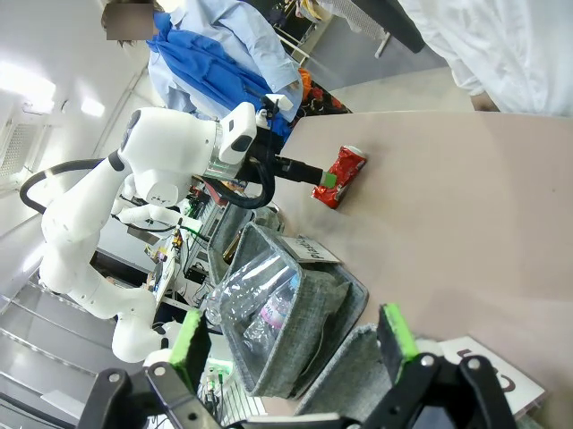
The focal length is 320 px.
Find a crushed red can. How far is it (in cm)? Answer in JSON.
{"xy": [351, 161], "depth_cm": 59.3}
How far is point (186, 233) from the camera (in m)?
2.53
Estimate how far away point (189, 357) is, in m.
0.11
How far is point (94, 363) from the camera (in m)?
2.54
